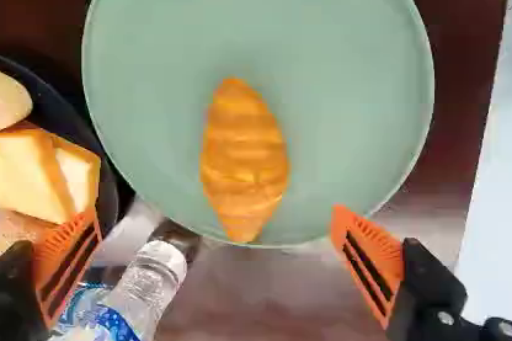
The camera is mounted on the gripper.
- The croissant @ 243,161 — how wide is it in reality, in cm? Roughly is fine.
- approximately 6 cm
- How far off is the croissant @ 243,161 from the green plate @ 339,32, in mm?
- approximately 99 mm
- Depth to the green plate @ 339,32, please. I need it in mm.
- approximately 176 mm
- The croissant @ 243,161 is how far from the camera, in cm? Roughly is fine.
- approximately 20 cm
